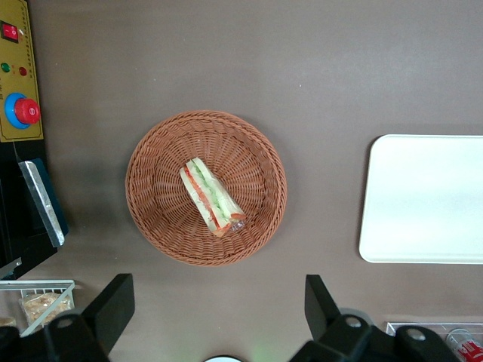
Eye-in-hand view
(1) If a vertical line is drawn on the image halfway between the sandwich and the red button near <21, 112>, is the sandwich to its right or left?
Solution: Right.
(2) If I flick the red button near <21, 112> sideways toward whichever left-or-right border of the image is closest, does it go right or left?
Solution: Left.
